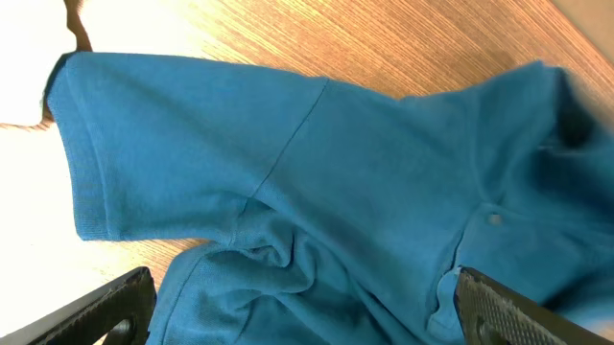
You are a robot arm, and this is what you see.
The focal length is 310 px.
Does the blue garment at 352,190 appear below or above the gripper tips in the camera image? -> above
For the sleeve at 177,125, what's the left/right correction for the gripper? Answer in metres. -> left by 0.097 m
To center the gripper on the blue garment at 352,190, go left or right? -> right
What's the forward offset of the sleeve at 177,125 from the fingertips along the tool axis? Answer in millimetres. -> 155 mm
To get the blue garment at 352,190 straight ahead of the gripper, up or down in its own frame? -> down
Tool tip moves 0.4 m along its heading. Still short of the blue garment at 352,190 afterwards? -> no
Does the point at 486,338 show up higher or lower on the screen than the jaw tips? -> lower
